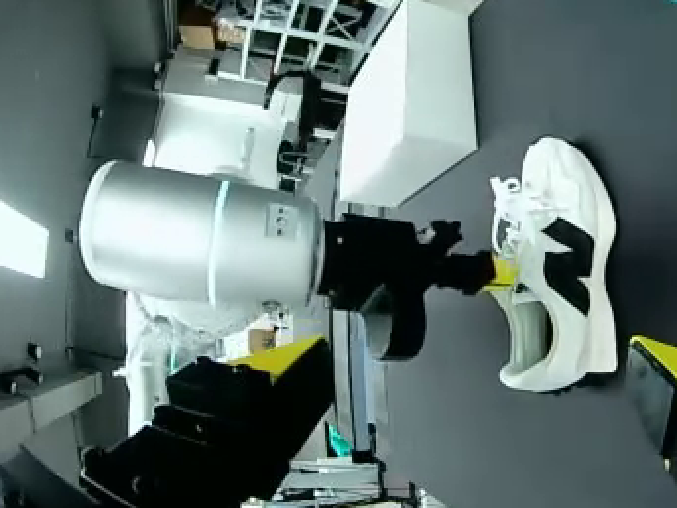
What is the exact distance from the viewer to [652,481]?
0.954 ft

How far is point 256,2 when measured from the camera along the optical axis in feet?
11.26

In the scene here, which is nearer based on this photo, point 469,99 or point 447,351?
point 469,99

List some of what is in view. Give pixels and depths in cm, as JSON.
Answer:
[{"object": "shoe", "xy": [557, 270], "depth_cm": 36.6}]

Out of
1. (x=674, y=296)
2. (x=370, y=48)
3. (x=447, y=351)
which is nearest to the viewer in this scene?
(x=674, y=296)

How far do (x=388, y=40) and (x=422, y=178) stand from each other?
28.7 centimetres

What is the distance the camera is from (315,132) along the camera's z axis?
397.2cm

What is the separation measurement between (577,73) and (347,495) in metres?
2.30

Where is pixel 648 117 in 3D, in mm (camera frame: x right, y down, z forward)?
(310, -137, 316)

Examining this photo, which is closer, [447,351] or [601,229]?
[601,229]

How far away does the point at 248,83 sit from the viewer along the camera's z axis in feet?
15.85

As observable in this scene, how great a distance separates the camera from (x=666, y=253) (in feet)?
0.99

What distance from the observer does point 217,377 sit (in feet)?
0.27

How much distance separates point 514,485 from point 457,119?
1.979 ft

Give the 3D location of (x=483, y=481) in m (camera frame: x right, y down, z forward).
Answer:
(0.207, 0.394, 0.598)

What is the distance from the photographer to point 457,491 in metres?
0.68

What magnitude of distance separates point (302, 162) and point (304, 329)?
2.00m

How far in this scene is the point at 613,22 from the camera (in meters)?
0.35
